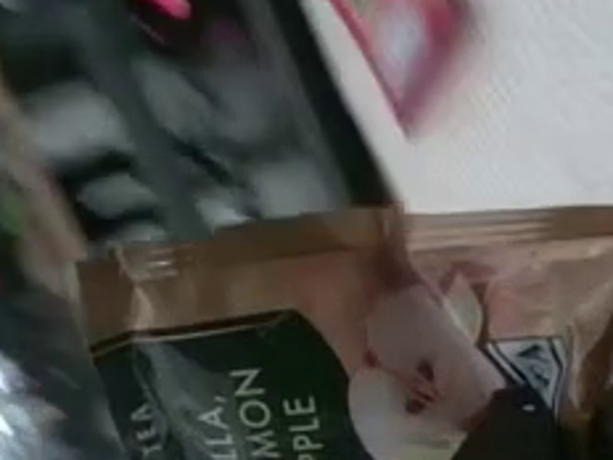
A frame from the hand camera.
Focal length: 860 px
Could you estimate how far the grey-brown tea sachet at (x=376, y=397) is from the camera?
10.1 cm
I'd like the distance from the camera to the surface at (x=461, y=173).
28.2 cm
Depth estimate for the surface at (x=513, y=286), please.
9.5 cm
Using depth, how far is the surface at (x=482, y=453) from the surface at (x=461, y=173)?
20.8 cm
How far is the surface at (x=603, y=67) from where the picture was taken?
19.8 cm
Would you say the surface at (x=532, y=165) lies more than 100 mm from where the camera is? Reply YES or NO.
YES
